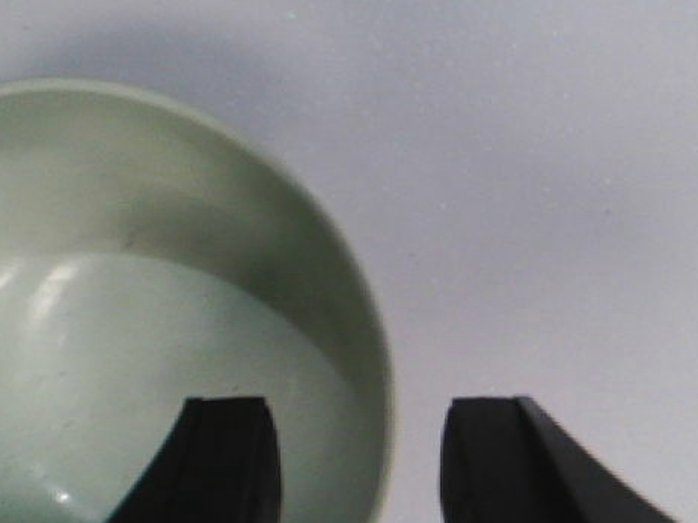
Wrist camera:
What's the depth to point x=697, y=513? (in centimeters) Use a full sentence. Measured from the camera, point x=697, y=513 is 19.8 cm away.
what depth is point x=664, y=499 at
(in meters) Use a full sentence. The camera sees point x=664, y=499 at a depth of 0.199 m.
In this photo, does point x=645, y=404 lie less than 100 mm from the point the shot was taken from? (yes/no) No
